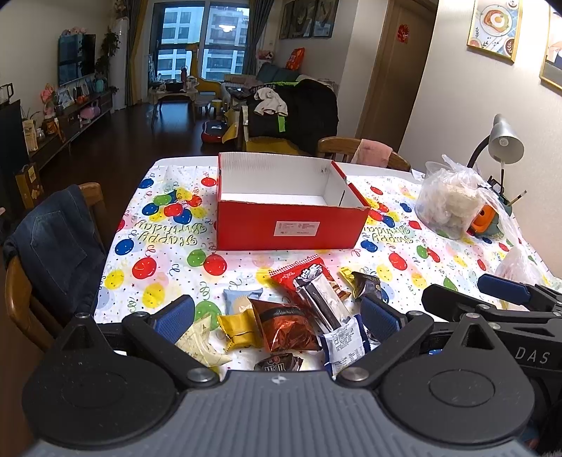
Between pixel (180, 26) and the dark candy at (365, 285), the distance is 545.5 centimeters.
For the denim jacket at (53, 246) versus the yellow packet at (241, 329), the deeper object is the denim jacket.
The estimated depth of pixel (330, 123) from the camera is 218.4 centimeters.
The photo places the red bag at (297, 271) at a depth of 44.1 centimeters.
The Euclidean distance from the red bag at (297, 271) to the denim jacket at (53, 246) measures 53.2 centimeters.
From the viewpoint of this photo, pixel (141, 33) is 321.0 centimeters away.
